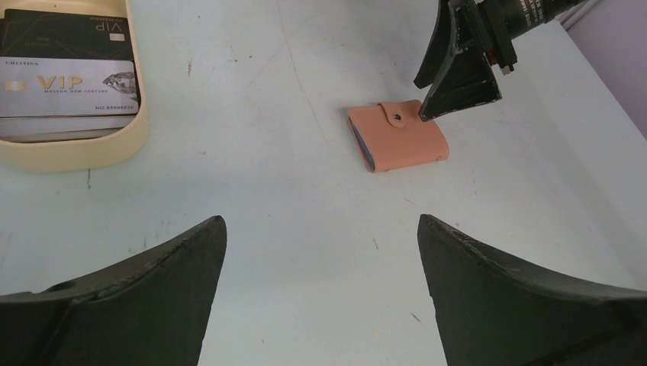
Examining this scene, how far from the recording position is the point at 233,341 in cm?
22.6

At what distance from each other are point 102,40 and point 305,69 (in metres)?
0.196

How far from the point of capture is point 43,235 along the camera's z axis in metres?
0.217

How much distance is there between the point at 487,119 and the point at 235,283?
39.8 cm

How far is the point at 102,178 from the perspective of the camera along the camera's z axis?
246 millimetres

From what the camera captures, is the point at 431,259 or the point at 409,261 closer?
the point at 431,259

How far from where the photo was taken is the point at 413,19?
521mm

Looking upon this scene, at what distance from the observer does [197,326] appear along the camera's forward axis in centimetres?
11.5

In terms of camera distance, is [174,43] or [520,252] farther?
[520,252]

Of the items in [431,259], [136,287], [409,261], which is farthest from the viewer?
[409,261]

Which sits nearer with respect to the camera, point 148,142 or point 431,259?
point 431,259

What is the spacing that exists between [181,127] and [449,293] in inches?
10.25

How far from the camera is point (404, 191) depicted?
0.342 meters

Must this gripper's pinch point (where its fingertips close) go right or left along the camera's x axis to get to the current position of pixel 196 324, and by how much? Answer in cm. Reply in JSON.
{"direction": "left", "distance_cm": 4.4}

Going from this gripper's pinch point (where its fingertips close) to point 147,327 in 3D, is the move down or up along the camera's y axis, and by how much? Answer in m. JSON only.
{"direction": "down", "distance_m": 0.019}

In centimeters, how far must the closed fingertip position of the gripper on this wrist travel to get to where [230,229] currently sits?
13.6

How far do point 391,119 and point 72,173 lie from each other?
28.9cm

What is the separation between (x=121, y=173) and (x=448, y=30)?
353 millimetres

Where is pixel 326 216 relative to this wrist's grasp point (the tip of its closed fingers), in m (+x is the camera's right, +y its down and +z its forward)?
(0.002, 0.012, 0.147)

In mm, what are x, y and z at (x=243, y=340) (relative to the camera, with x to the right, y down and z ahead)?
(-57, 109, 228)

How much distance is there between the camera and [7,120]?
218mm

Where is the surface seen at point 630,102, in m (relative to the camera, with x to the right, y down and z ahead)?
(0.632, -0.169, 0.673)

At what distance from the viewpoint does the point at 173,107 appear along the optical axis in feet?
0.973

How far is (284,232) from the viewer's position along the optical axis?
0.276m

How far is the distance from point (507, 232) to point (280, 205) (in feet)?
0.849

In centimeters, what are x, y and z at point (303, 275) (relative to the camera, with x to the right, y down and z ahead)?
(-1.8, 7.4, 26.4)

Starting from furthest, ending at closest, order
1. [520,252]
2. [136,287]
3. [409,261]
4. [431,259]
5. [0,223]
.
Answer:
1. [520,252]
2. [409,261]
3. [0,223]
4. [431,259]
5. [136,287]
